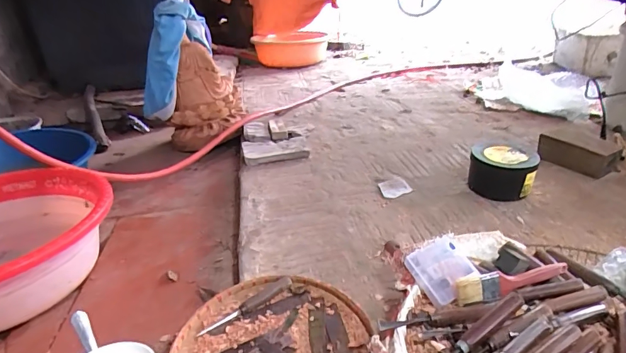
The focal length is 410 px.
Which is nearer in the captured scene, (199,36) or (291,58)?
(199,36)

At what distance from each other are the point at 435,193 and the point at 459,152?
23.1 cm

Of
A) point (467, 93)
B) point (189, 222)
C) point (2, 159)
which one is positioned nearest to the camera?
point (189, 222)

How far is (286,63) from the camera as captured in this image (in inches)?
94.29

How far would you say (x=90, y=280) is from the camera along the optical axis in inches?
34.30

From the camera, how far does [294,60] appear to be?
2.342 metres

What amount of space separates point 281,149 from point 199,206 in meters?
0.295

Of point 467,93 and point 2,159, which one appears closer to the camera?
point 2,159

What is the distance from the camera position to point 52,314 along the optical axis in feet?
2.536

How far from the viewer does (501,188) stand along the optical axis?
34.45 inches

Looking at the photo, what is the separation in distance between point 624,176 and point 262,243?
33.49 inches

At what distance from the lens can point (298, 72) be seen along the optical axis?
2062mm

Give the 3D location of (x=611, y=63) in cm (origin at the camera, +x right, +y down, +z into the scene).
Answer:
(84.1, -31.6, 115.5)

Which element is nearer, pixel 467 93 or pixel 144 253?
pixel 144 253

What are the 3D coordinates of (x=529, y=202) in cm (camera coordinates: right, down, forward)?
(47.6, 5.6, 90.3)

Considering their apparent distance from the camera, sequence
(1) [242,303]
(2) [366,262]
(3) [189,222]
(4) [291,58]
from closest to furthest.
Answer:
(1) [242,303] → (2) [366,262] → (3) [189,222] → (4) [291,58]

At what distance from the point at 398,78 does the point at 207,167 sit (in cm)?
96.2

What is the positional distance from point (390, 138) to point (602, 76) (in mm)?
628

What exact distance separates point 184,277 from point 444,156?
734 millimetres

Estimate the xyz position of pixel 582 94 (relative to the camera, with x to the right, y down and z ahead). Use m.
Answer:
(0.819, -0.247, 1.246)

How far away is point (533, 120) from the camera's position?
1.309 meters

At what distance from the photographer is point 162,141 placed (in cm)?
163.3

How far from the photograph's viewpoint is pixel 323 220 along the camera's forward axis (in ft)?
2.942
